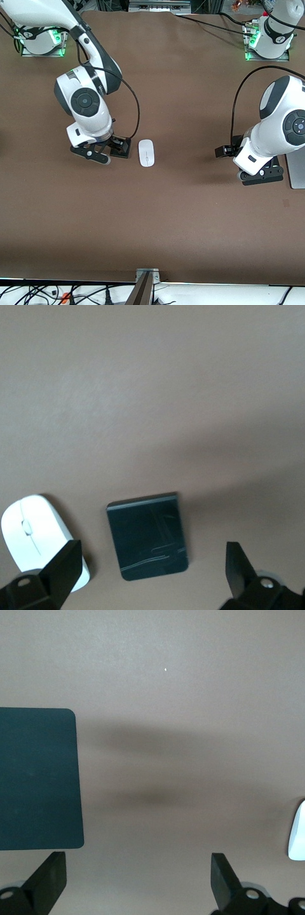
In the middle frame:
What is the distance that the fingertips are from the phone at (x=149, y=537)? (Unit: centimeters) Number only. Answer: 8.7
